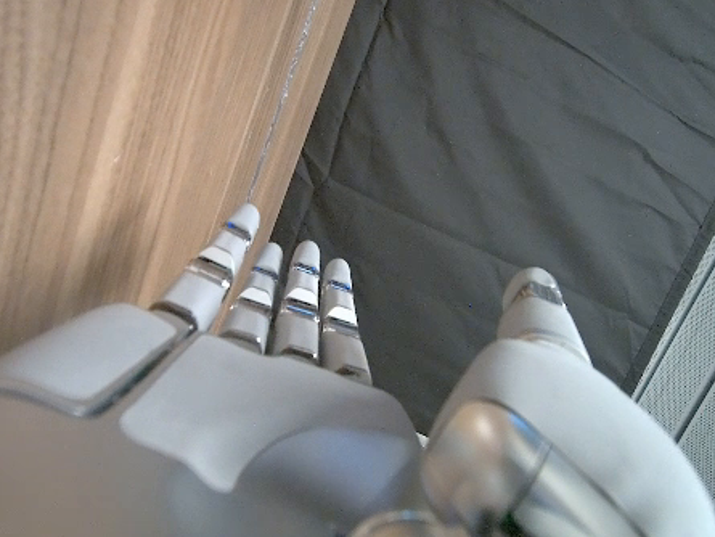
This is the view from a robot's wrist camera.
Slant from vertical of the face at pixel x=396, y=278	2 degrees
